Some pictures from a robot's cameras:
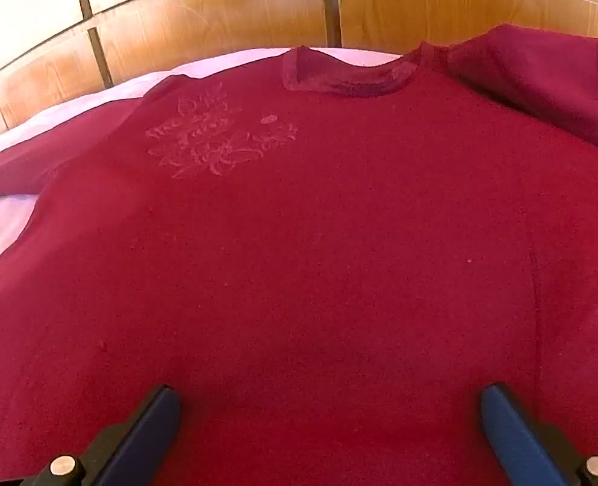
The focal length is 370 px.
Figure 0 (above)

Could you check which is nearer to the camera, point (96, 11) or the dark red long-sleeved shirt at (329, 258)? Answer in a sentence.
It looks like the dark red long-sleeved shirt at (329, 258) is nearer.
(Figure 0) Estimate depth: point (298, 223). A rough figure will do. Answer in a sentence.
I'd say 7 inches.
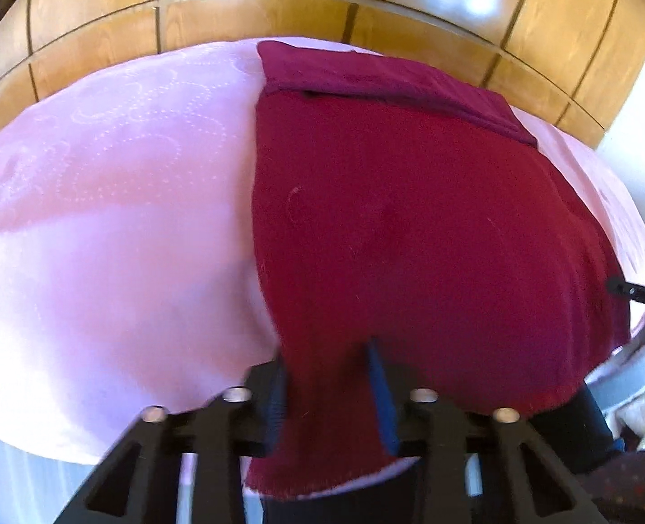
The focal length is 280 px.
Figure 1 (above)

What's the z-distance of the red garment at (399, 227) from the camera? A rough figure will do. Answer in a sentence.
The red garment at (399, 227) sits about 7 inches away.
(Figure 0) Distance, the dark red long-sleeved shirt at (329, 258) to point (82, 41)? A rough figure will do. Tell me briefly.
Close to 27 inches.
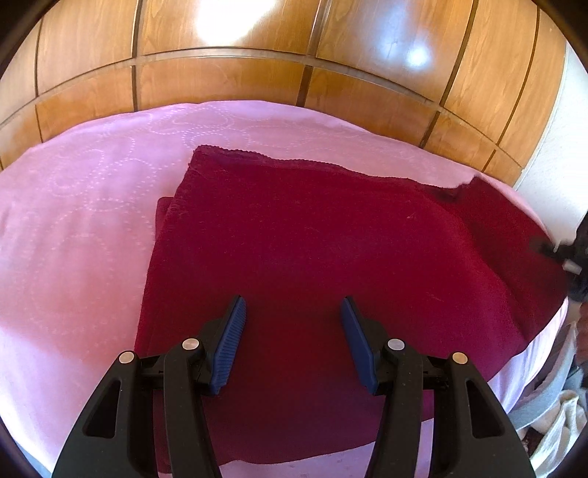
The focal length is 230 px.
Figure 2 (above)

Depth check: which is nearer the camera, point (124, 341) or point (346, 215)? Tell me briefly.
Point (124, 341).
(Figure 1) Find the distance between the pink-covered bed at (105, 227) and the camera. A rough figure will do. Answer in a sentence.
Its depth is about 5 inches.
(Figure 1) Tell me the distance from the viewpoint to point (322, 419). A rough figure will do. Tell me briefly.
Roughly 4 inches from the viewpoint.
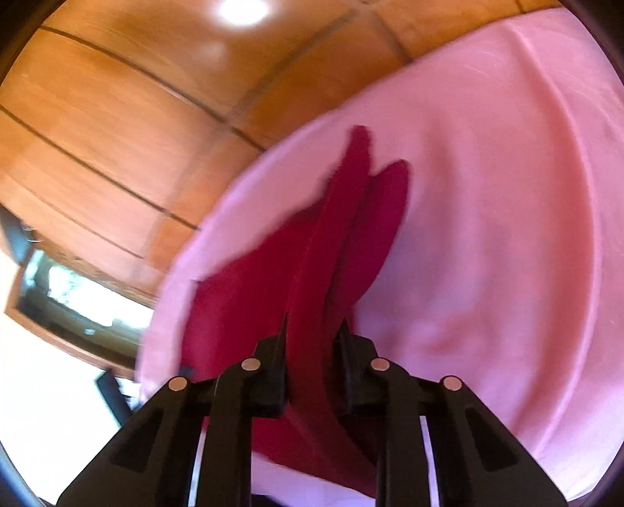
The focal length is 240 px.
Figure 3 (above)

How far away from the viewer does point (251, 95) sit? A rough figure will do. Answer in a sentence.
I'd say 15 inches.
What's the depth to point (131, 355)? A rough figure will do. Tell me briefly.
Estimated at 102 inches.
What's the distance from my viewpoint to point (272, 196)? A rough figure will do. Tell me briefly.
Somewhere near 16 inches.
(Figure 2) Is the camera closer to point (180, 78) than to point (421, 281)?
no
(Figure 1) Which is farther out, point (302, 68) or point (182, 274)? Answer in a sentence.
It would be point (302, 68).
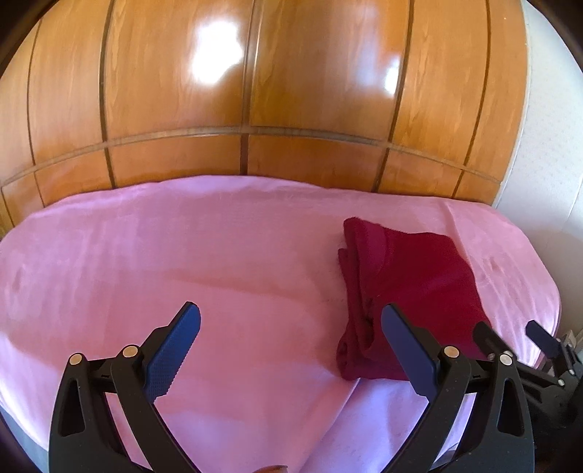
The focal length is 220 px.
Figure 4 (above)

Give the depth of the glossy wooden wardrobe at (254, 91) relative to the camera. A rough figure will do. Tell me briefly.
Estimated at 16 inches.
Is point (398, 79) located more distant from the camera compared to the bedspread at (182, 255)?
yes
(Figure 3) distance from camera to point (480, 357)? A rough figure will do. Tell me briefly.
Maybe 4 inches.
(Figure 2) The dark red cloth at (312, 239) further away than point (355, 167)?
no
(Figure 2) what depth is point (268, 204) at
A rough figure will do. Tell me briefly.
Around 7 inches.
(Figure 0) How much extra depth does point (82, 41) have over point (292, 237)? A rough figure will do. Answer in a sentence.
Depth difference is 14 inches.
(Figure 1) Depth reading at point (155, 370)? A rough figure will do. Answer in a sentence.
The camera is 4 inches from point (155, 370).
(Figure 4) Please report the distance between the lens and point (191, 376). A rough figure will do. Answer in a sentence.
Point (191, 376) sits about 7 inches away.
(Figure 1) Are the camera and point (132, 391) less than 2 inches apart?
no
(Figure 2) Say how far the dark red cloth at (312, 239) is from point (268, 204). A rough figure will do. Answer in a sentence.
My estimate is 2 inches.
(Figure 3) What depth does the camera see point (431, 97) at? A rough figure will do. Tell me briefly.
Estimated at 8 inches.
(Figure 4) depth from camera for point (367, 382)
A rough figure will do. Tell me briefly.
About 8 inches from the camera.
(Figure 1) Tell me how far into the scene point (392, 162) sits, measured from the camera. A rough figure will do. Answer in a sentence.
It's roughly 8 inches from the lens.
